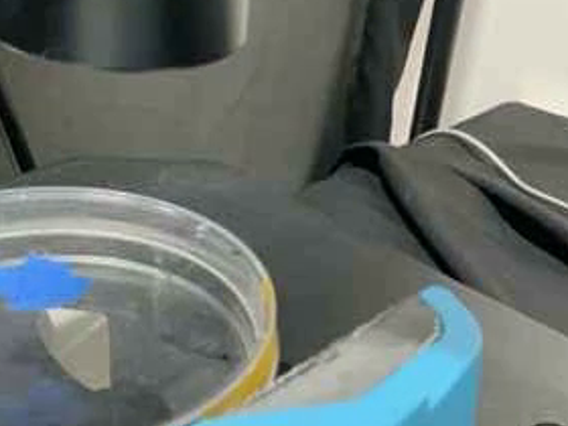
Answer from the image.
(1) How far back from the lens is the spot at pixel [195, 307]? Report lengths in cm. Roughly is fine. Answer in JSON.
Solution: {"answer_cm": 19}
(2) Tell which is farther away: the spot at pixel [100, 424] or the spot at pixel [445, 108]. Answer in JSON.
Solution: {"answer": "spot at pixel [445, 108]"}
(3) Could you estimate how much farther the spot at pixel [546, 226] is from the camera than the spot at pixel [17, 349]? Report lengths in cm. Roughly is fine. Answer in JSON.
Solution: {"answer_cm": 46}
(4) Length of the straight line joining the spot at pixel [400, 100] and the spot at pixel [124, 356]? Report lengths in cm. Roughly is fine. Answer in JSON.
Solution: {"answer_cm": 84}
